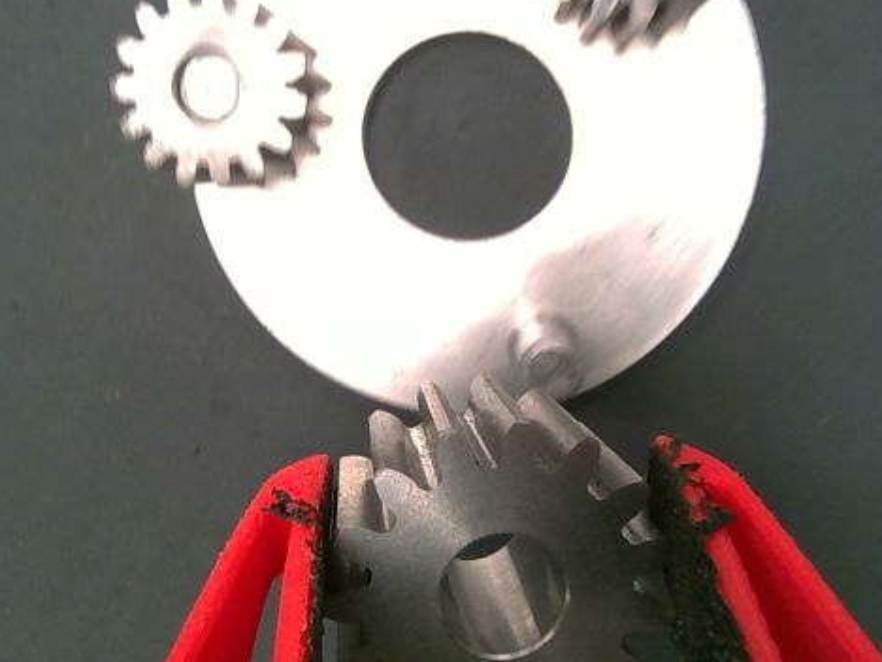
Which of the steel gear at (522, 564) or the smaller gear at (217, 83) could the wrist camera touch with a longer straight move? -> the smaller gear
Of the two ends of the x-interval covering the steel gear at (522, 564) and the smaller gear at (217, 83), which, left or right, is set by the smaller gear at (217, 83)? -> left
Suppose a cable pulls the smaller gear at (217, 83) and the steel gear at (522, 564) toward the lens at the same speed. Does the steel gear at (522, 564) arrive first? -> yes
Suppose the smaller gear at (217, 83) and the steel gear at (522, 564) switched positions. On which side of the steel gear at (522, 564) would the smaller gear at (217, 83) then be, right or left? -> right
